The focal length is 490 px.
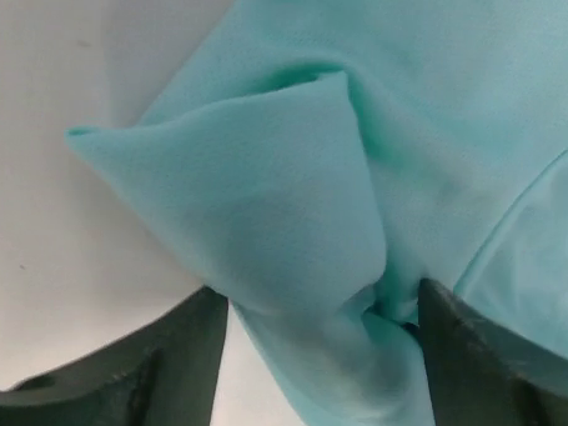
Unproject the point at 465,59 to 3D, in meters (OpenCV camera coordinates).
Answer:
(0.050, -0.042, 0.131)

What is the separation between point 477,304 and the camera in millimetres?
166

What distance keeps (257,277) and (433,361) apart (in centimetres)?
5.2

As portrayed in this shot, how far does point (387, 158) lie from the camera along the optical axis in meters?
0.135

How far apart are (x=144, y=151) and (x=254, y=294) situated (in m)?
0.043

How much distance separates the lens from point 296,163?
114mm

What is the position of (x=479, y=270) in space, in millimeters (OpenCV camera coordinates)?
(66, 19, 159)

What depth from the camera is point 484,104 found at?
0.138 metres

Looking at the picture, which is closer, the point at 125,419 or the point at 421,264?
the point at 125,419

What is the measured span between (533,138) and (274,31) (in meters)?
0.087

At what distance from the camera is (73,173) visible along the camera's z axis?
13.4cm

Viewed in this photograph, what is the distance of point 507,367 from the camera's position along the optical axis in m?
0.078

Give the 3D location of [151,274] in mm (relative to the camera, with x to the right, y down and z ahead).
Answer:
(-41, 19, 155)

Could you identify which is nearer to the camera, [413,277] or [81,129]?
[81,129]

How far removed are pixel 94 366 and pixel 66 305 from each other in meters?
0.074

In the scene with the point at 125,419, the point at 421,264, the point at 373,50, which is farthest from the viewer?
the point at 421,264

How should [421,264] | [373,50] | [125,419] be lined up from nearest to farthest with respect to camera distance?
[125,419]
[373,50]
[421,264]

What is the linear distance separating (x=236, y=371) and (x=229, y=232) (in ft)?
0.299

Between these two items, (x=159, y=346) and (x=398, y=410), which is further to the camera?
(x=398, y=410)

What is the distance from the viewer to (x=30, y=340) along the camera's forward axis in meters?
0.154

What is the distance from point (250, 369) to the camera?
190mm

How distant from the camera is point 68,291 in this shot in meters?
0.150

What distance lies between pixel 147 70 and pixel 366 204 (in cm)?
6.5
